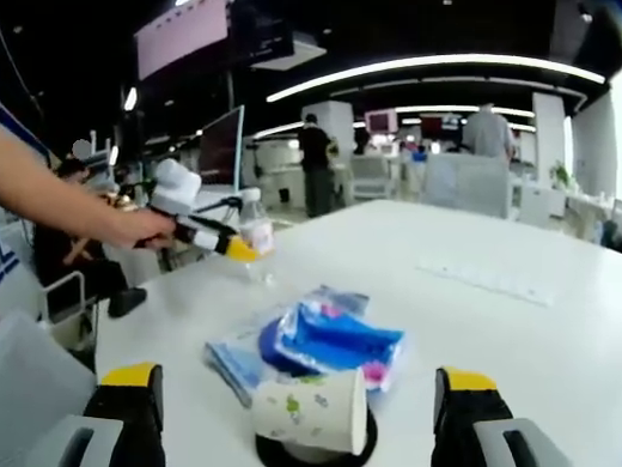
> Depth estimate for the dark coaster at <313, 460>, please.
approximately 5.6 in
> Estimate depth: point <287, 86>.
approximately 176.3 in
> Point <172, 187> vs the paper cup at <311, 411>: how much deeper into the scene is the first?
approximately 7.0 in
